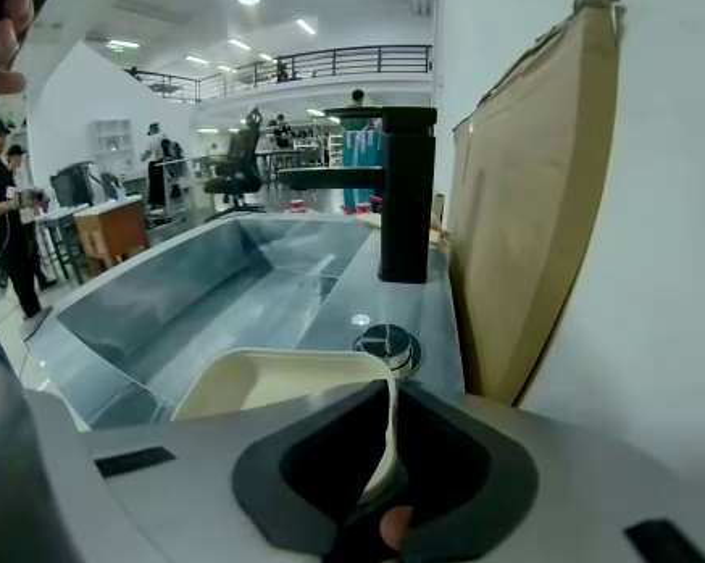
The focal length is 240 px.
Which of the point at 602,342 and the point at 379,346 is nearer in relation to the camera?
the point at 602,342

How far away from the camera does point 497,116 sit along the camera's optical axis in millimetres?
157

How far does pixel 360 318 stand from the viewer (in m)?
0.208

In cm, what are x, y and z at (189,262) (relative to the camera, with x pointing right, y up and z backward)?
(-32.5, 3.2, -45.1)

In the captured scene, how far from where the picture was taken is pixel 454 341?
173mm

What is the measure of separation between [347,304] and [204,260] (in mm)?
407

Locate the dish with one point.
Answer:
(284, 381)

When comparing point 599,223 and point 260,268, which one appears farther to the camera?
point 260,268

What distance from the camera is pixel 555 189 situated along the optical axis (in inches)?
2.96

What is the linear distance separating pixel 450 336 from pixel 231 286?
1.618 ft

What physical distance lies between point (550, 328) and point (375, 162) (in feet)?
8.855

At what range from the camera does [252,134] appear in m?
2.231

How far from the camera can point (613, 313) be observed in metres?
0.056

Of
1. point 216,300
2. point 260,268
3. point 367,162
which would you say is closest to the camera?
point 216,300

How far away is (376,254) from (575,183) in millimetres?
273

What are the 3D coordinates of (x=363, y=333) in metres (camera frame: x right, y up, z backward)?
(0.008, -0.041, -0.191)

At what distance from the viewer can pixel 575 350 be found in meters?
0.077

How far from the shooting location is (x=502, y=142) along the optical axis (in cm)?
14.6
